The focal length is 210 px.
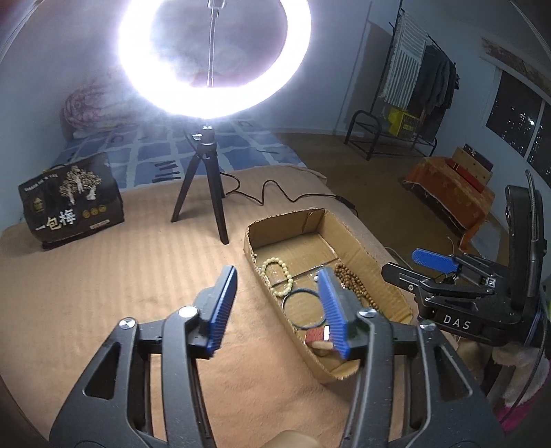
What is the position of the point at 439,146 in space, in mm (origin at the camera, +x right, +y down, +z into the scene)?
(2203, -951, 2110)

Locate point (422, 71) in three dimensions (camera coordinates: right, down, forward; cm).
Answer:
(140.9, -140.9, 130.4)

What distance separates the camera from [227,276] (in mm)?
105

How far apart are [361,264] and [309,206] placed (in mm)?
203

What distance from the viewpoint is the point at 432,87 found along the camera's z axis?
1.312 metres

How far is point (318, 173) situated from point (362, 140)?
5.764ft

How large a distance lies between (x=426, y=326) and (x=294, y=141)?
5.708ft

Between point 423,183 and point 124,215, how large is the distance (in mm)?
1721

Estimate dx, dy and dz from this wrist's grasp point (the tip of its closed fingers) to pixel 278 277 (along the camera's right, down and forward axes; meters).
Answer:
(0.003, 0.061, 0.196)

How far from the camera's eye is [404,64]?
1233mm

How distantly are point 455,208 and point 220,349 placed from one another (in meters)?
1.613

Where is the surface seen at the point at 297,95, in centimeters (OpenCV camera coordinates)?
(17.8, -102.3, 158.0)

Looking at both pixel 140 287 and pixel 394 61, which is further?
pixel 394 61

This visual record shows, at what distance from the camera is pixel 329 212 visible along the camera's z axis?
0.385 m

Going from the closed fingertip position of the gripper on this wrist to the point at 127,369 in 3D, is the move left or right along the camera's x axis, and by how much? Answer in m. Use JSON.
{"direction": "left", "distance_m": 0.049}

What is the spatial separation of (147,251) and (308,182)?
43.6cm

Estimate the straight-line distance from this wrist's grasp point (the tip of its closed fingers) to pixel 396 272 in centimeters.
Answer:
11.1

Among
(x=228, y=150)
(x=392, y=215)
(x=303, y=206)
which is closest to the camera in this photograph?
(x=303, y=206)

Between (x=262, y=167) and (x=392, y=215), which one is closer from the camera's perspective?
(x=262, y=167)

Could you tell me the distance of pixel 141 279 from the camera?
0.280 m

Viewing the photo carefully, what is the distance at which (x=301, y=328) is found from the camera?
0.271 m

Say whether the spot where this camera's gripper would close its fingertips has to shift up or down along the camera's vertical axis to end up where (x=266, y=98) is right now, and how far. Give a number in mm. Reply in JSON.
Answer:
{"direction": "up", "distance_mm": 209}

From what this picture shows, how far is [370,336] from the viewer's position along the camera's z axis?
0.211 feet

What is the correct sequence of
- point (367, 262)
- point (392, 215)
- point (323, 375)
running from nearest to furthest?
1. point (323, 375)
2. point (367, 262)
3. point (392, 215)

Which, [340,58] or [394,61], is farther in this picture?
[340,58]

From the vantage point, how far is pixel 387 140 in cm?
219.3

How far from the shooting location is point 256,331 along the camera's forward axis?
0.263m
